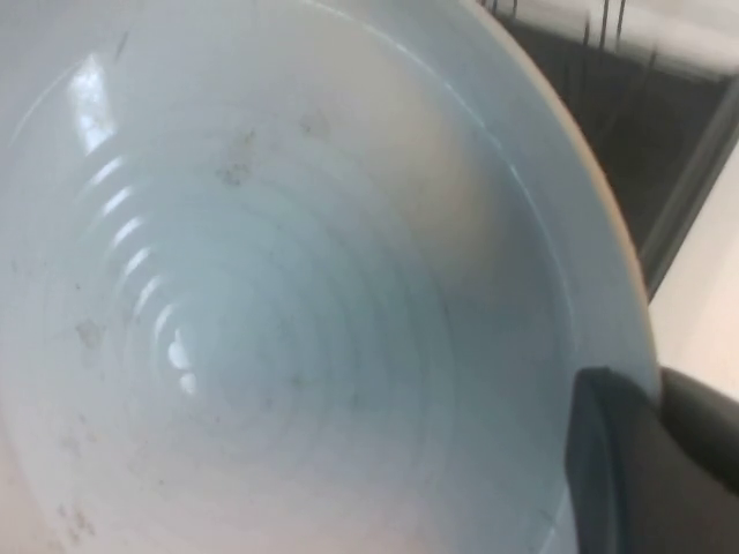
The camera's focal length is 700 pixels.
Is it the spot at x=707, y=443 or the rack @ x=629, y=128 that's farther from the camera?
Answer: The rack @ x=629, y=128
Report the depth value at the spot at x=590, y=496. Round it. Spell it out.
Answer: Four inches
Figure out whether the spot at x=601, y=114 or the spot at x=601, y=431 is nearer the camera.
Answer: The spot at x=601, y=431
At what distance from the camera does the spot at x=647, y=403 appear? Round it. Spell it out.
Answer: Four inches
The spot at x=698, y=43 or the spot at x=717, y=455, farther from camera?
Answer: The spot at x=698, y=43
how far is it the rack @ x=629, y=128 to the spot at x=601, y=114
Round it. Spell it out.
Answer: One inch
